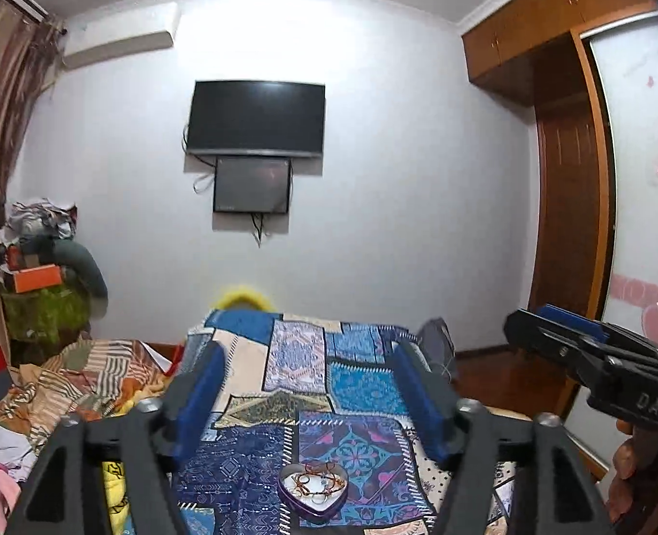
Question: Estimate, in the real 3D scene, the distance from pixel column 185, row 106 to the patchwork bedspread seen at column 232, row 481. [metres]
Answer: about 1.73 m

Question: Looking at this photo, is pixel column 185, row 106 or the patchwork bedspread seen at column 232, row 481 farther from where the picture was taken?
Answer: pixel column 185, row 106

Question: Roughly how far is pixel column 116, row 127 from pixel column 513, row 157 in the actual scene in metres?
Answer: about 2.72 m

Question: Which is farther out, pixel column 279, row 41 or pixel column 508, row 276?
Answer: pixel column 508, row 276

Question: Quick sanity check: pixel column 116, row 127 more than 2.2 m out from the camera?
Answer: no

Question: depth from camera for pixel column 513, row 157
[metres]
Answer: about 1.84 m

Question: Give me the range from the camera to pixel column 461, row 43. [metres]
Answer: about 1.61 m

